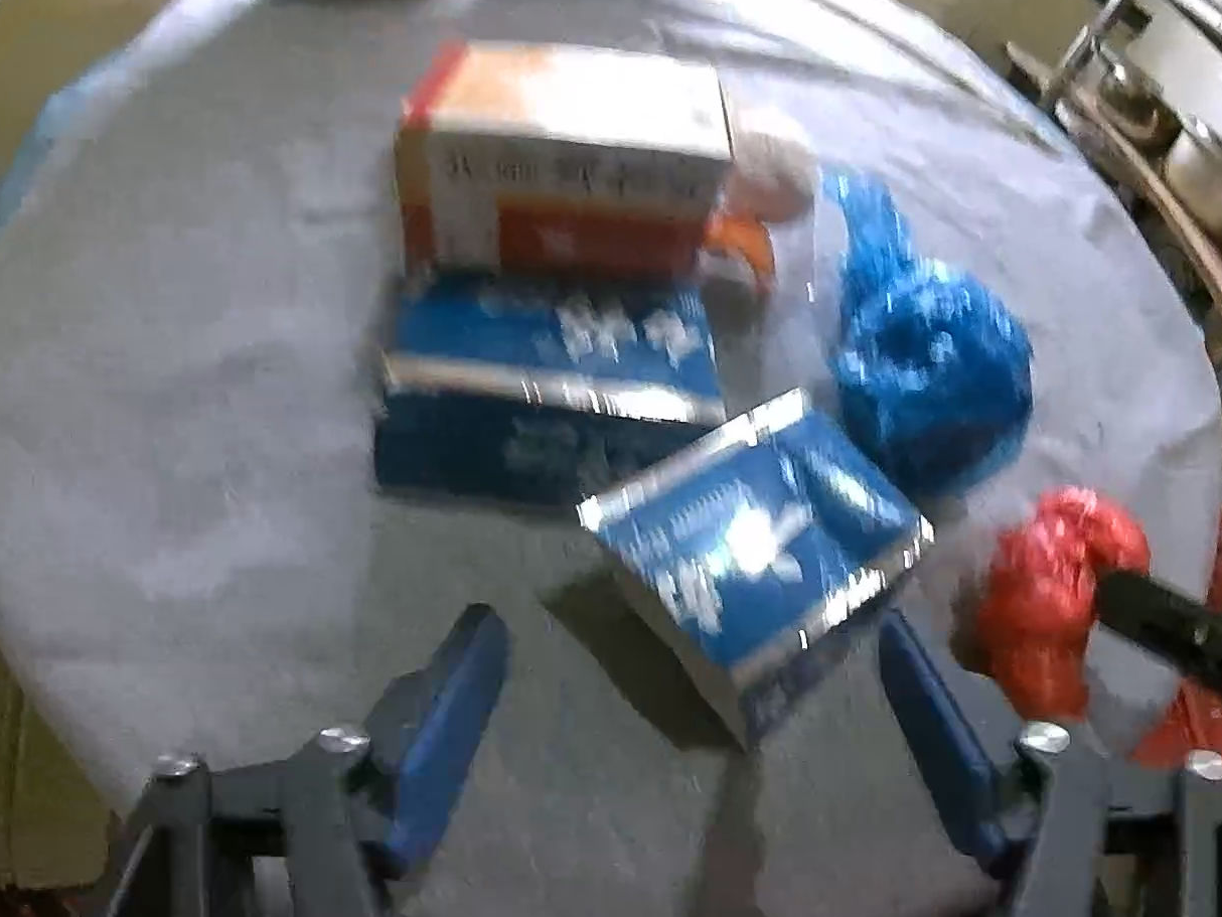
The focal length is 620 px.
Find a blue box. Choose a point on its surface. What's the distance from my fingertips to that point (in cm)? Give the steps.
Where the fingertips would meet: at (687, 614), depth ≈ 13.1 cm
Blue box: at (518, 391), depth ≈ 14.8 cm
Forward = object depth - fingertip depth = 14.8 - 13.1 = 1.7 cm
Right of the fingertips ≈ -4.2 cm
Down from the fingertips ≈ -5.0 cm
Total distance = √(forward² + right² + down²) = √(1.7² + (-4.2)² + (-5.0)²) = 6.7 cm
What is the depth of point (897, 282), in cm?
20.3
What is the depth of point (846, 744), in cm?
16.5
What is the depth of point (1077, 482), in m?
0.246
